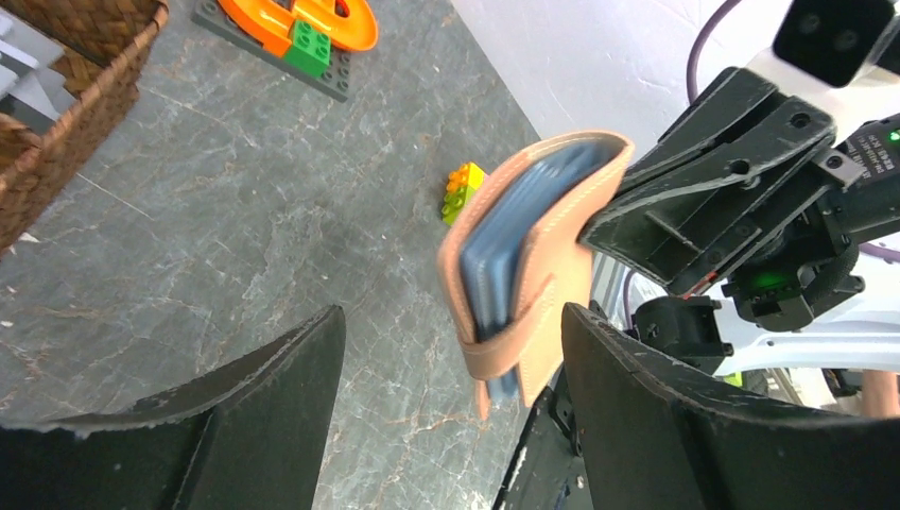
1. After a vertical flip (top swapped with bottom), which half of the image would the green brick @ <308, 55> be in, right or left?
Left
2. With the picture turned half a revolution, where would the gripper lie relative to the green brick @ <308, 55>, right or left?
Left
